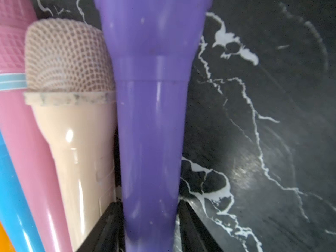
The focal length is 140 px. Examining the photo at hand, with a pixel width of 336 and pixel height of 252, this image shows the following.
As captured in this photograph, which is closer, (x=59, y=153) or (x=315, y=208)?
(x=59, y=153)

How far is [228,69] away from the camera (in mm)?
87

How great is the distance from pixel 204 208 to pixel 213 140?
0.153ft

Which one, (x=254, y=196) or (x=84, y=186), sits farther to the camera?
(x=254, y=196)

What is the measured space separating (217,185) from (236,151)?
0.081 feet

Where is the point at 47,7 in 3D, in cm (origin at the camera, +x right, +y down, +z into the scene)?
(-9.2, -8.5, 9.9)

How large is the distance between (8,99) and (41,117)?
4.6 centimetres

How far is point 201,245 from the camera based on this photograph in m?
0.06

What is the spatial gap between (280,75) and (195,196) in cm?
8.4

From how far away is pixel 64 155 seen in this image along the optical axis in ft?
0.22

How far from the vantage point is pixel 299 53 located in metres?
0.08

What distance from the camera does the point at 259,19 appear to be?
0.08m

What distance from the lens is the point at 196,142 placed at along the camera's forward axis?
0.321ft

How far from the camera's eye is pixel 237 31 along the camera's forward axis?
8.3 cm

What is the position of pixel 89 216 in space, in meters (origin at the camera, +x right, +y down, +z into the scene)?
(-0.047, 0.050, 0.079)

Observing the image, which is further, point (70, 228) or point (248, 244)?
point (248, 244)

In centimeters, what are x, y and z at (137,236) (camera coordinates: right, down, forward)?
(-1.7, 5.7, 7.7)

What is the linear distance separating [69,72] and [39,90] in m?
0.02

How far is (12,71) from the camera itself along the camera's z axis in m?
0.08

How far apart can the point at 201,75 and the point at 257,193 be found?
7.7 centimetres

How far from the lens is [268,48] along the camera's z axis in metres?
0.08
